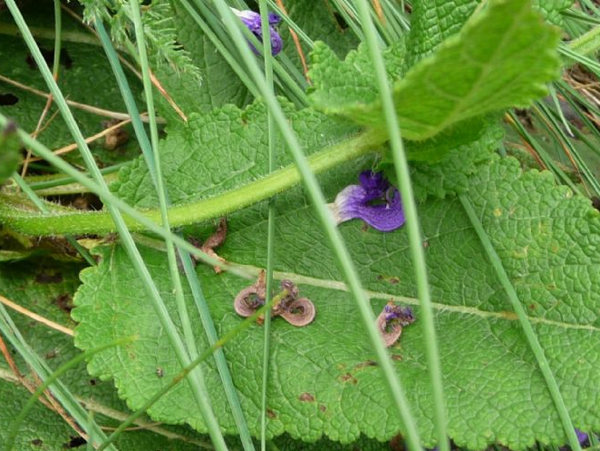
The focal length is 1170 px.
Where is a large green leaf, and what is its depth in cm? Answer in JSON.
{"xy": [485, 353], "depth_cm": 21.2}
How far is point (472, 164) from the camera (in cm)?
22.0
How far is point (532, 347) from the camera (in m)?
0.207
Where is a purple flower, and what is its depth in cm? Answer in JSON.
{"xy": [370, 202], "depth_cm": 22.8}
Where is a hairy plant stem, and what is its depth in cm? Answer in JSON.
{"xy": [184, 210], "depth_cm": 21.8}
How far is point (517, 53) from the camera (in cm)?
17.2
